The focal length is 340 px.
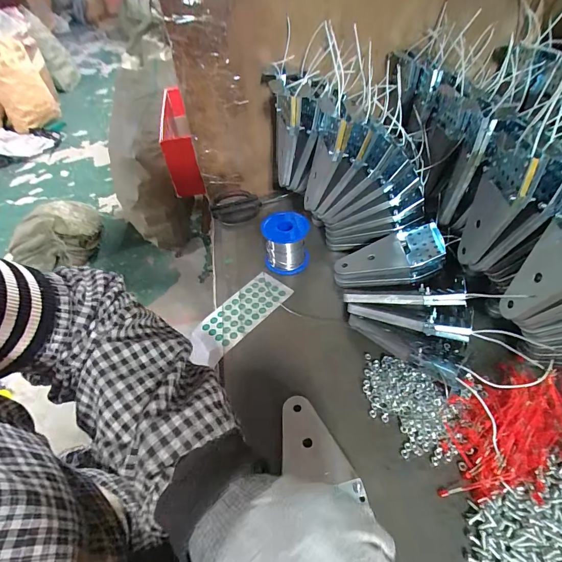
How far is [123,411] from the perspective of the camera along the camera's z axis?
0.25m

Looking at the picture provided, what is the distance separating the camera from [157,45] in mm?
1317

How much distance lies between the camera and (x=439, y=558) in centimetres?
27.4

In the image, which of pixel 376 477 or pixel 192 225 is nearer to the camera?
pixel 376 477

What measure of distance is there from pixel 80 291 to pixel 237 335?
191 mm

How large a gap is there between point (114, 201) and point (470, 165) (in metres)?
2.26

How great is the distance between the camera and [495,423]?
314mm

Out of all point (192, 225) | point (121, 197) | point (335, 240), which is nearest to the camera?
point (335, 240)

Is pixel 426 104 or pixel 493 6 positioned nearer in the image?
pixel 426 104

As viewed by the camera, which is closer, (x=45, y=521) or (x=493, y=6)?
(x=45, y=521)

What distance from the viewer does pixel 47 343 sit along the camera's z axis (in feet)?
0.90

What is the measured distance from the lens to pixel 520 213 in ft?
1.06

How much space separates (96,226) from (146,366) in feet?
6.37

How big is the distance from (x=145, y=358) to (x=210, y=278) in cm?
140.9

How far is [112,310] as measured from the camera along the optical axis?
306mm

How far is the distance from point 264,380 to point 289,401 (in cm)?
4.1

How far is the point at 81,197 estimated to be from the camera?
92.72 inches

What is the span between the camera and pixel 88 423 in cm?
27.4

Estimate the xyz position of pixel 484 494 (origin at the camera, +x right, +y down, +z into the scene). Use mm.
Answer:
(175, 184, 297)

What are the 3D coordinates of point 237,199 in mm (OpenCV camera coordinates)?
(-79, -149, 629)

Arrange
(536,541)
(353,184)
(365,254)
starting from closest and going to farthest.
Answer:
(536,541) → (353,184) → (365,254)

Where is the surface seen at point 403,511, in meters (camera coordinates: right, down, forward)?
(0.105, 0.198, 0.296)

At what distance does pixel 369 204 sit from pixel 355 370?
0.701 ft
